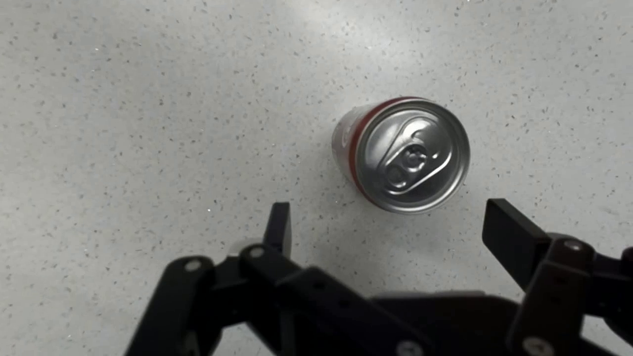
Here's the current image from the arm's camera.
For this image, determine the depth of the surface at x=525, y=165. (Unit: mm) about 289 millimetres
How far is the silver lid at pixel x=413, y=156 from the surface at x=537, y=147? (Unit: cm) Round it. about 17 centimetres
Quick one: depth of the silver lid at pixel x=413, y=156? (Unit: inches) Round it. about 7 inches
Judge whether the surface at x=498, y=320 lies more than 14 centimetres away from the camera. no
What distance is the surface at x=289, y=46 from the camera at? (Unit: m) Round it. about 0.26 metres
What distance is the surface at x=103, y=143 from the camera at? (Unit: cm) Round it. about 26 centimetres
